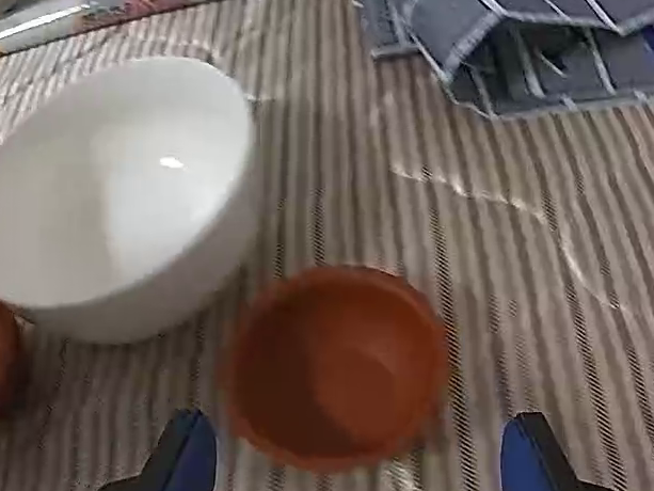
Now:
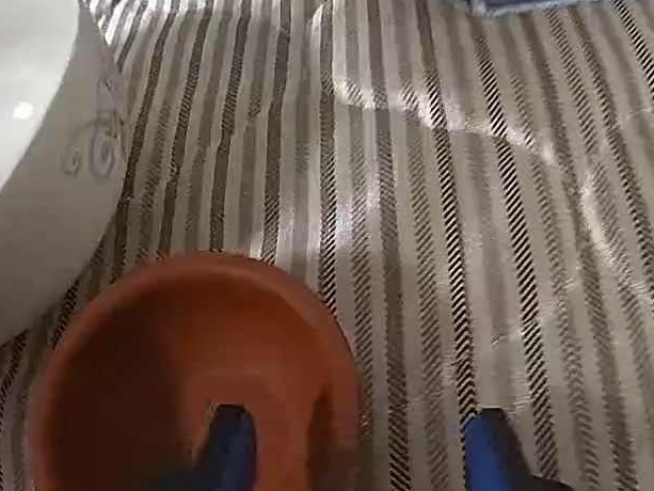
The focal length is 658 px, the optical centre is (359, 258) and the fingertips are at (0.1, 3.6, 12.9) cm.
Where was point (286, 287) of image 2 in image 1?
[412, 296]
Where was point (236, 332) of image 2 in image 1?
[365, 328]
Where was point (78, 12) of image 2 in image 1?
[248, 102]
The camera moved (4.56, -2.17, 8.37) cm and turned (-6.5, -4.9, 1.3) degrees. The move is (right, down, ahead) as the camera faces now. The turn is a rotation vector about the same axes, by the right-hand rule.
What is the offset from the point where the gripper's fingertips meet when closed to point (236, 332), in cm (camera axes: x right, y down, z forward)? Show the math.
In image 1: (365, 328)
Lens distortion: small
Corrected for the turn = (365, 328) rotated by (6.5, 4.9, -1.3) degrees = (422, 252)
Parallax in x = 422 − 236 = 186 px
Pixels from centre = 422 − 359 = 63 px
Depth = (focal length × move right − pixels from centre × move ahead) / parallax = (658 × 4.56 − 63 × 8.37) / 186 = (3000.48 − 527.31) / 186 = 2473.17 / 186 = 13.3 cm
Right of the camera = (x − centre x) × depth / focal length = (236 − 359) × 13.3 / 658 = -2.5 cm
Down from the camera = (y − centre y) × depth / focal length = (332 − 258) × 13.3 / 658 = 1.5 cm
From the fingertips = (right, down, depth) − fingertips = (-2.5, 1.5, 13.3) − (0.1, 3.6, 12.9) = (-2.6, -2.1, 0.4) cm
Would closing now pinch that exact spot? no
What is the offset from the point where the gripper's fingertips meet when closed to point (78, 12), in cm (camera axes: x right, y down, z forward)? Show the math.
In image 1: (248, 102)
Lens distortion: too large to triangulate
Estimated depth ≈ 14.1 cm
Right of the camera ≈ -6.8 cm
Down from the camera ≈ -6.0 cm
From the fingertips = (right, down, depth) − fingertips = (-6.8, -6.0, 14.1) − (0.1, 3.6, 12.9) = (-6.9, -9.6, 1.2) cm
Would closing now pinch that exact spot? no
